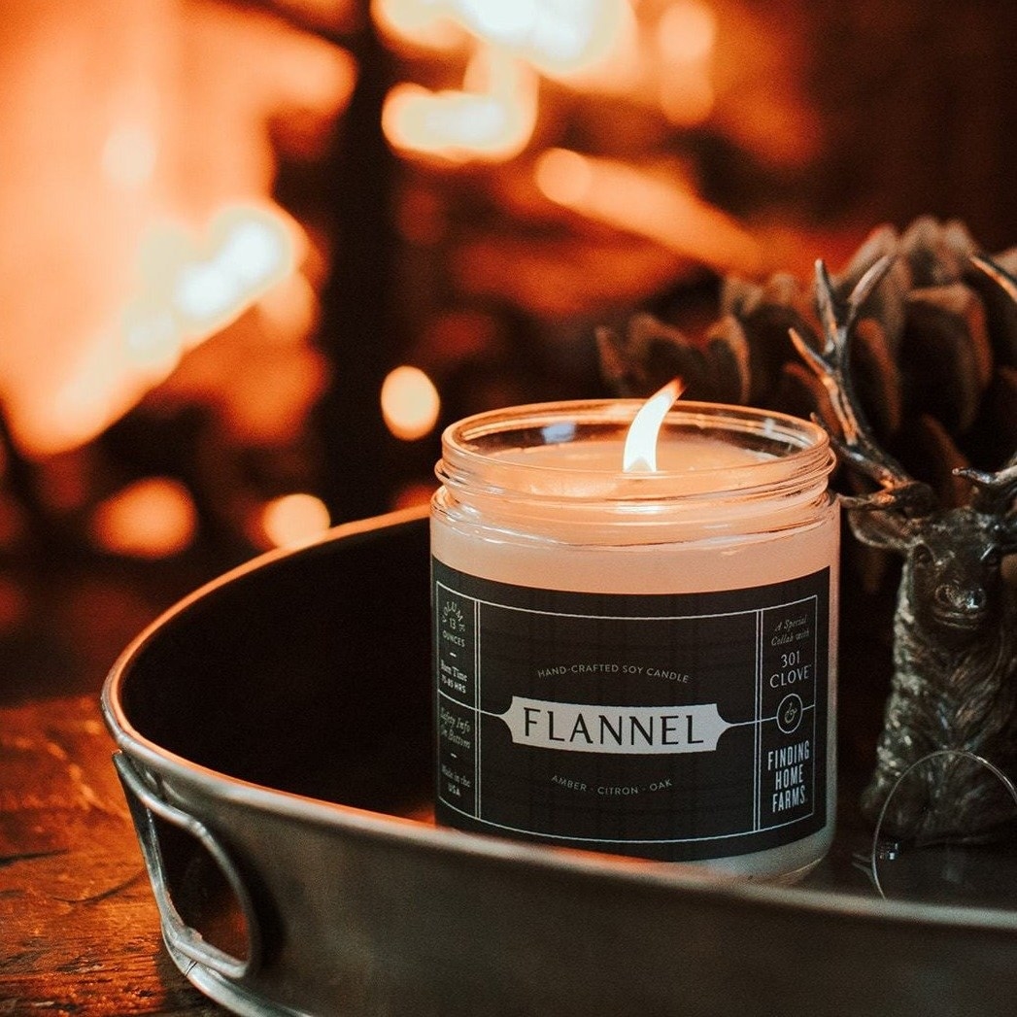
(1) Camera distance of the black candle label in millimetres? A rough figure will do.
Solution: It's roughly 486 millimeters from the lens.
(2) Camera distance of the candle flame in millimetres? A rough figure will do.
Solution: It's roughly 532 millimeters from the lens.
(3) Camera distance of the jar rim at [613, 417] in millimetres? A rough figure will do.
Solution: It's roughly 574 millimeters from the lens.
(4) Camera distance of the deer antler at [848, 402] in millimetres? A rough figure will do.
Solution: It's roughly 546 millimeters from the lens.
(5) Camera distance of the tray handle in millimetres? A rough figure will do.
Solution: It's roughly 489 millimeters from the lens.
